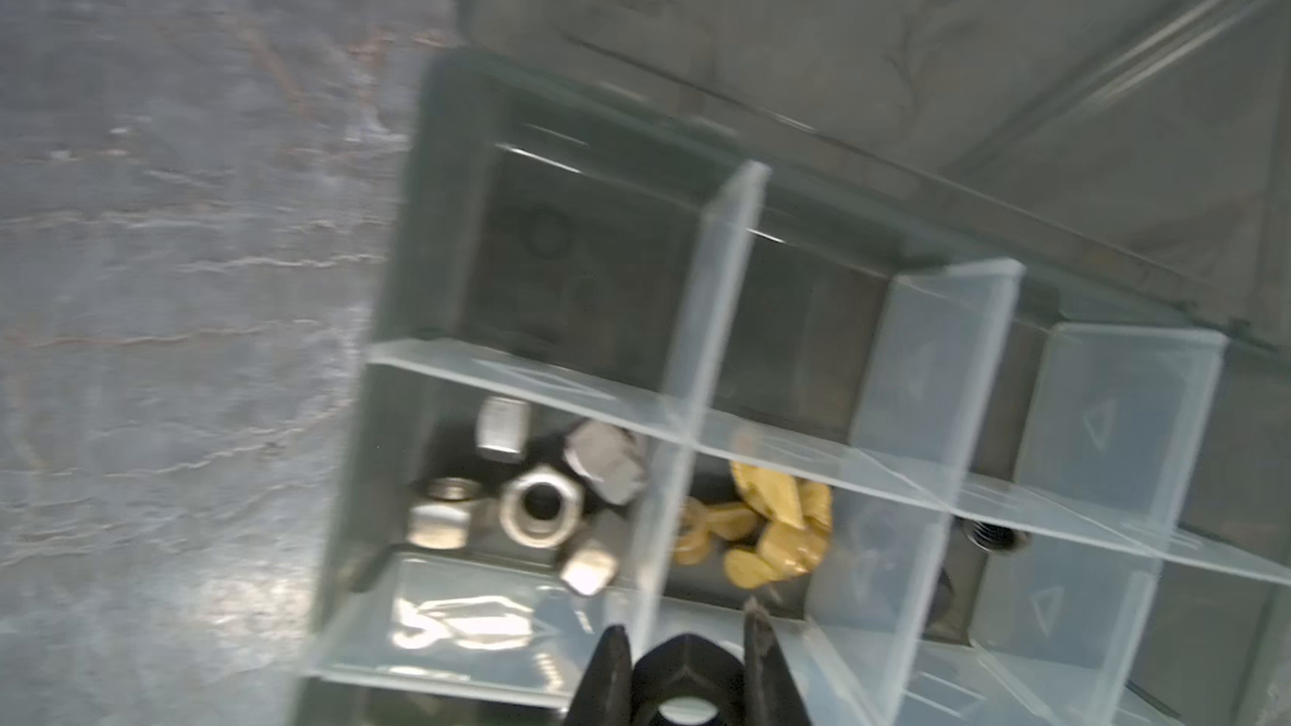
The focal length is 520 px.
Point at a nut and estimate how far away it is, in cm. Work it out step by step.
Pixel: (535, 531)
Endpoints: (499, 503), (582, 510)
Size in pixels = √((582 − 499)² + (510 − 503)²) = 83 px
Physical size ≈ 2.5 cm
Depth = focal length × physical size ÷ size in pixels = 520 × 2.5 ÷ 83 = 15.7 cm
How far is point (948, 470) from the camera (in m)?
0.141
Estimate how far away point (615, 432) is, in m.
0.144
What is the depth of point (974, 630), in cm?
20.9
